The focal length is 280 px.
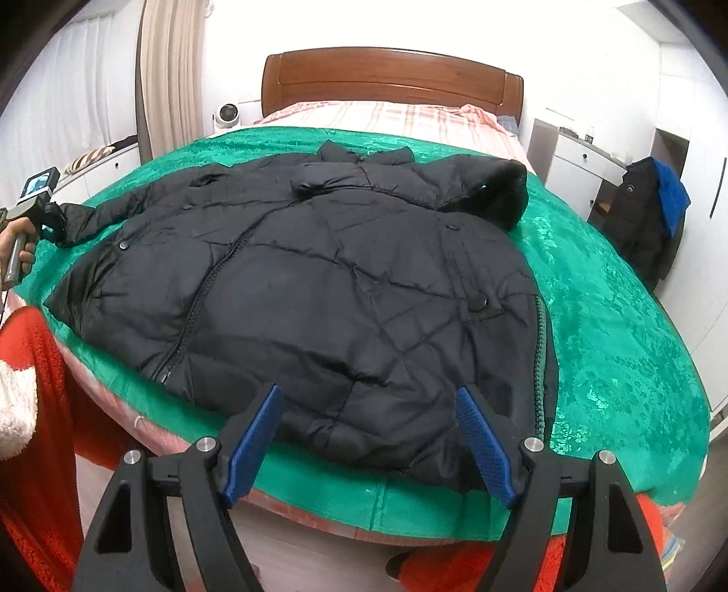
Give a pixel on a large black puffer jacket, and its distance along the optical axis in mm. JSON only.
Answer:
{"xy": [345, 291], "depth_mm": 189}

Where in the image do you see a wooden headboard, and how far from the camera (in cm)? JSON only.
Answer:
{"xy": [391, 77], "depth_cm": 126.4}

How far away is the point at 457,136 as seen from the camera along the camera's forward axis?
1114 mm

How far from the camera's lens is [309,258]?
20.5 centimetres

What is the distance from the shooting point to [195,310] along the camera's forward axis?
0.160 metres

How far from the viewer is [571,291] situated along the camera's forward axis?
275 millimetres

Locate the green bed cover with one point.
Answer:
(614, 328)

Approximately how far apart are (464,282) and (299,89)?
1960 millimetres

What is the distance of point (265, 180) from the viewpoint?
0.359 meters

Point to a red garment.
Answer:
[41,410]

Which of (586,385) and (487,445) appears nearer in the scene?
(487,445)

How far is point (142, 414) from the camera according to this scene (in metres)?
0.154

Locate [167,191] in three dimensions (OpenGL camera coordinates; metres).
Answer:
(-0.329, 0.201, -0.340)

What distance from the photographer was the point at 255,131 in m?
0.900

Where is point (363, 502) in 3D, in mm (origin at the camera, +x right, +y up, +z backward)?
(-2, -106, -133)

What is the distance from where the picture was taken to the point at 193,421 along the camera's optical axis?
157 mm

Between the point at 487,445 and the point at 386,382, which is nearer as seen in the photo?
the point at 487,445

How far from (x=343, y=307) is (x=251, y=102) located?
7.459 ft

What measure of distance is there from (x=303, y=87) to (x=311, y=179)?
5.744 feet

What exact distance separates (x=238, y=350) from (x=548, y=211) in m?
0.579

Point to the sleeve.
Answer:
[105,213]

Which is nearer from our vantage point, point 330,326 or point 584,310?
point 330,326
